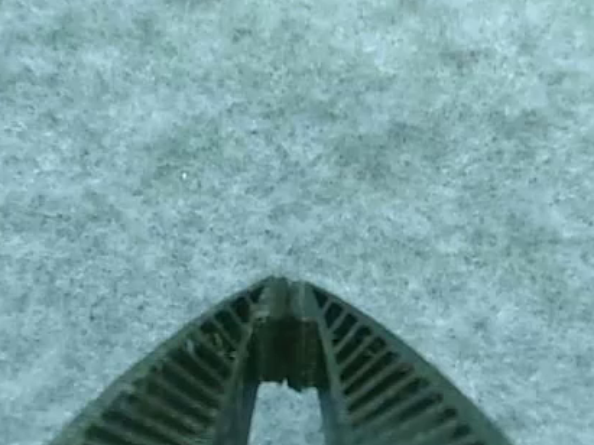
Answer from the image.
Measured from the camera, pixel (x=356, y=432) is 3.6 inches away.
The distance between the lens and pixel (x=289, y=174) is 5.8 inches.
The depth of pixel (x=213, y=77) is 5.8 inches.
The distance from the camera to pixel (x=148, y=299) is 5.7 inches.
